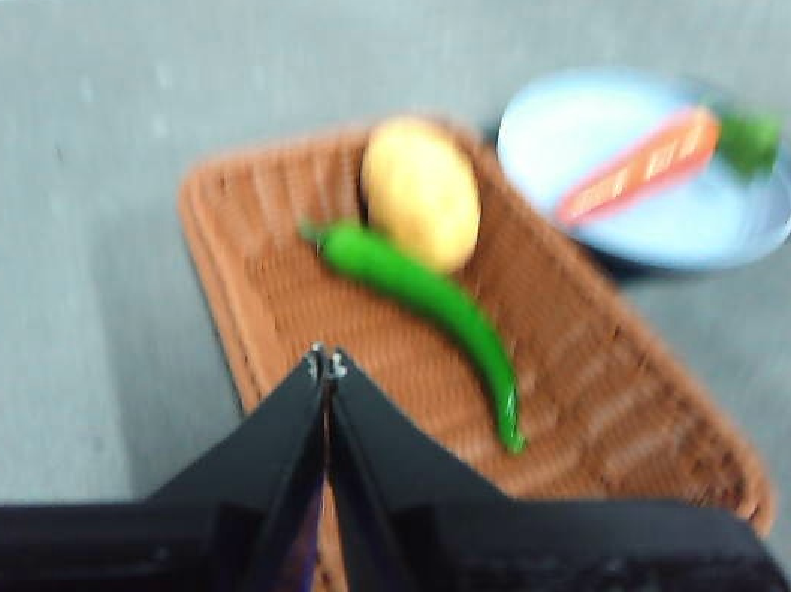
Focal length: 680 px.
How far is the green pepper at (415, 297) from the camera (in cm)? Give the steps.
Physical size ≈ 14.0 cm
Edges: (342, 221), (517, 402)
Apparent size = √((517 − 342)² + (402 − 221)²) = 252 px
Depth = focal length × physical size / apparent size = 680 × 14.0 / 252 = 37.8 cm
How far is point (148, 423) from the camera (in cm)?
35.4
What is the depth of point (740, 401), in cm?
37.9
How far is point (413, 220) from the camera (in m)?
0.382
